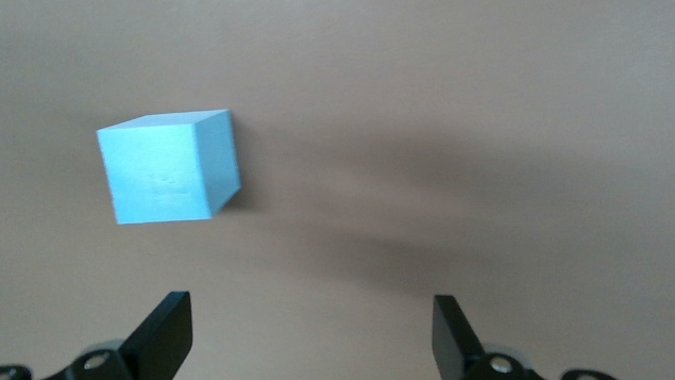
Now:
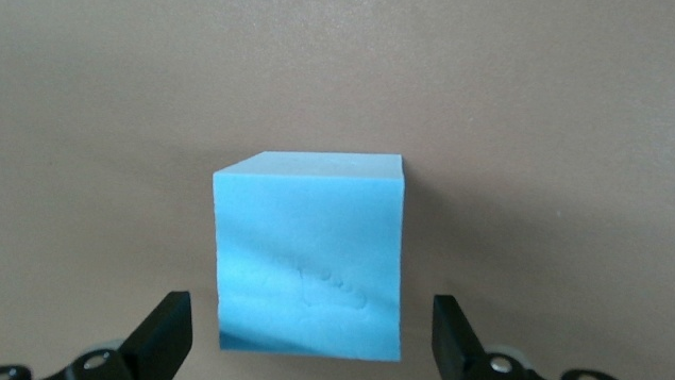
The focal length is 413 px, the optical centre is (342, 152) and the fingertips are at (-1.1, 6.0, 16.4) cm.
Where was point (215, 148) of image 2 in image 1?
[107, 113]
